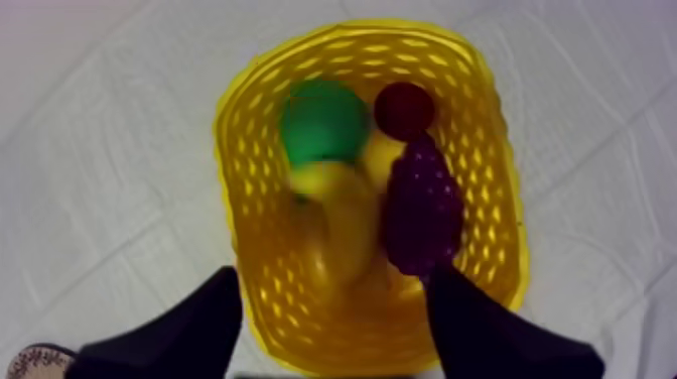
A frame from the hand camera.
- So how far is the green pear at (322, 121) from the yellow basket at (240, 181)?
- 0.074 m.
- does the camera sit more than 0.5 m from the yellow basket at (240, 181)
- No.
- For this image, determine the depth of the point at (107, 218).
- 0.340 m.
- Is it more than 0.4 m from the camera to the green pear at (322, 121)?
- No.
